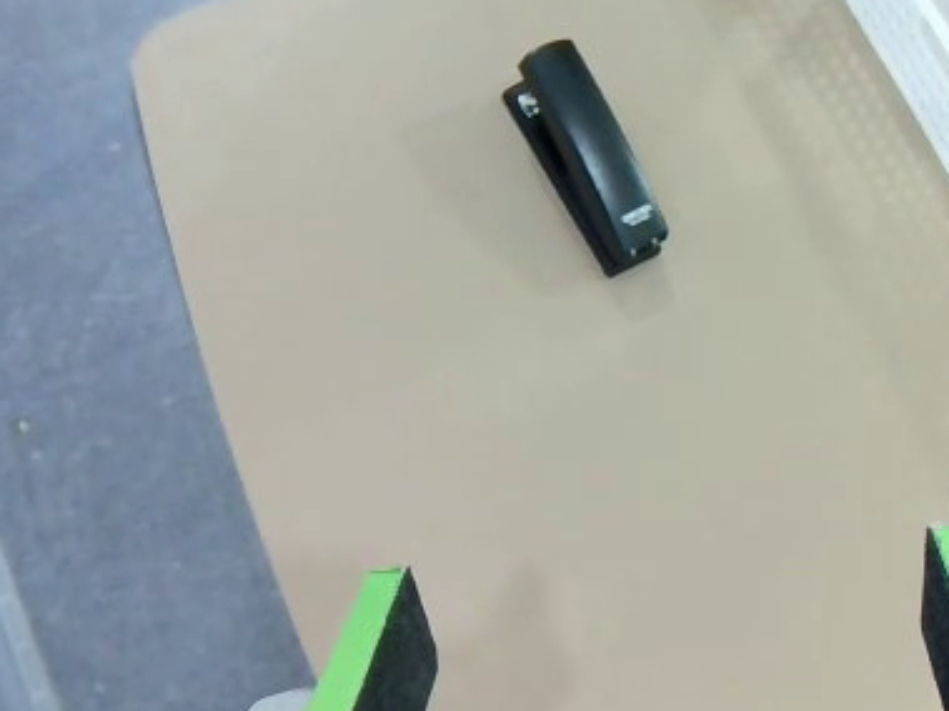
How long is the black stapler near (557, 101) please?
11.7cm
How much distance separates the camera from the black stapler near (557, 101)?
43.6cm
